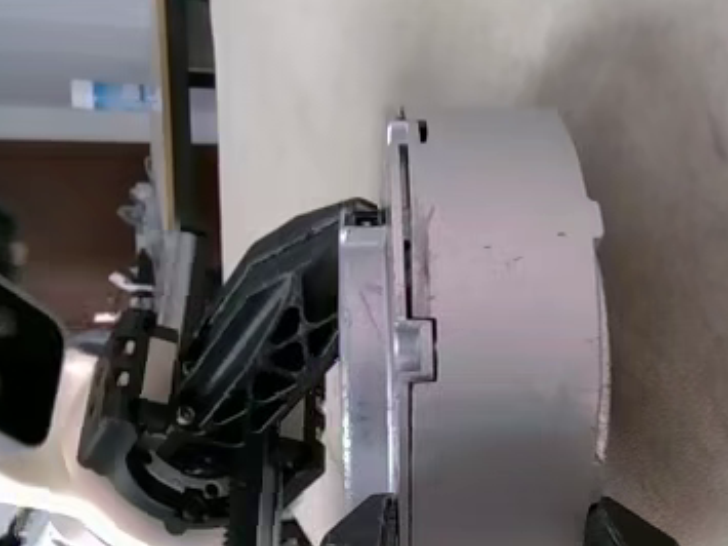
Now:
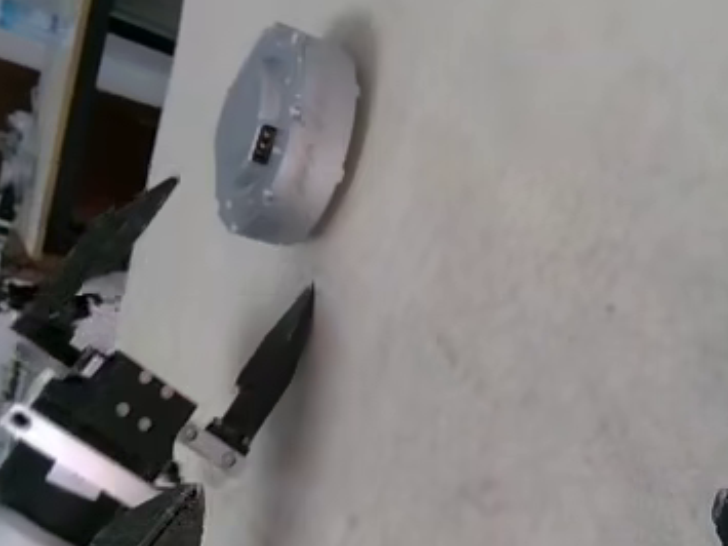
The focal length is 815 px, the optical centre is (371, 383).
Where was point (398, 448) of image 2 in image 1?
hidden
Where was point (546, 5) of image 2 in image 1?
out of view
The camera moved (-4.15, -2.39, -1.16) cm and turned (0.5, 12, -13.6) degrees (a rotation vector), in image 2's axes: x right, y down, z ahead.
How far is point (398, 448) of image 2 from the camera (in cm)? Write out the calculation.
Same point in image 1: hidden, so can't triangulate
Depth by eye: about 24.4 cm
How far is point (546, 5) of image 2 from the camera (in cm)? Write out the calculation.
Same point in image 1: out of view, so can't triangulate
Depth by eye: about 21.6 cm
